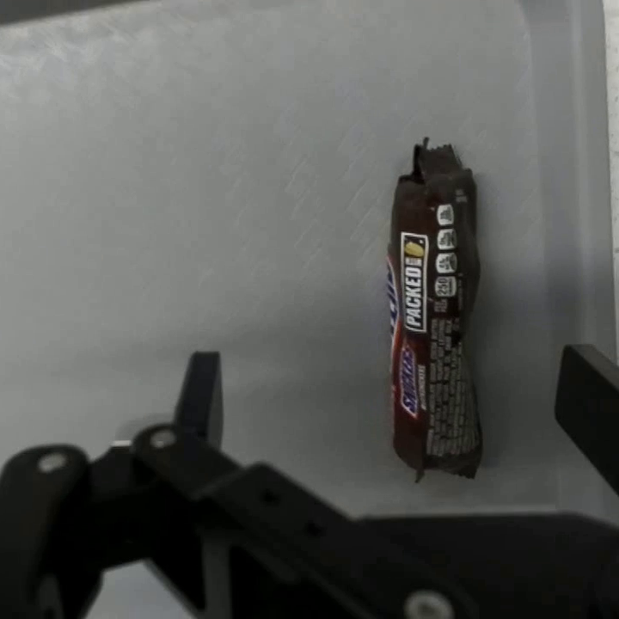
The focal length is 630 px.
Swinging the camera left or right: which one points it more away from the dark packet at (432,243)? left
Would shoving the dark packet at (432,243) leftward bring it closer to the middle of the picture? yes
